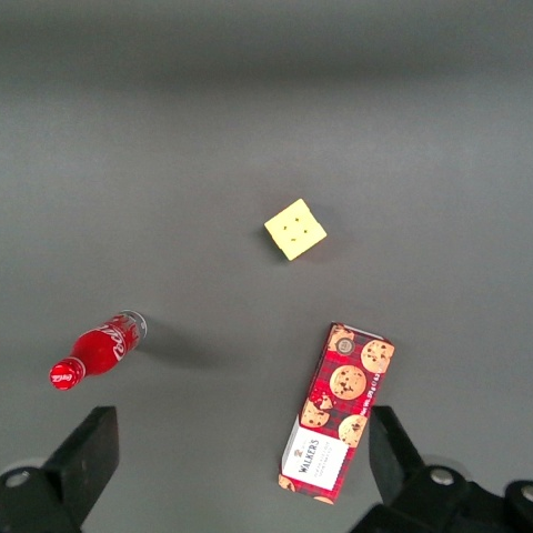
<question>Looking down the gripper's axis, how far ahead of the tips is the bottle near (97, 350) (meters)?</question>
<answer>~0.309 m</answer>
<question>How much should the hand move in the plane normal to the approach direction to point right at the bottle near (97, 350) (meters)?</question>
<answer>0.179 m to the left, 0.079 m down</answer>
